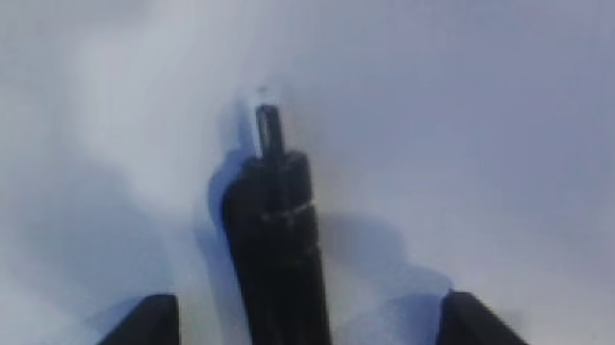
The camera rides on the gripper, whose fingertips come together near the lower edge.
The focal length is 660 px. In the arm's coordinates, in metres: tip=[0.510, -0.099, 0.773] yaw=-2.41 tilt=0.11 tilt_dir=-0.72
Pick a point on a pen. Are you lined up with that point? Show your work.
Pen: pixel (285, 296)
Spot straight below the gripper: (310, 340)
Error right in the image ≈ -0.005 m
Error up in the image ≈ 0.011 m
Image right, in the arm's axes = (cos(yaw), sin(yaw)) = (cos(-2.41), sin(-2.41)) = (-0.744, -0.668)
Image up, in the arm's axes = (-sin(yaw), cos(yaw)) = (0.668, -0.744)
Move = error right × image right + error up × image up = -0.005 × (-0.744, -0.668) + 0.011 × (0.668, -0.744) = (0.011, -0.005) m
New position = tip + move = (0.510, -0.099) + (0.011, -0.005) = (0.521, -0.104) m
Distance to move = √(0.011² + (-0.005)²) = 0.012 m
Lined up (within 0.02 m)? 0.012 < 0.02, so yes
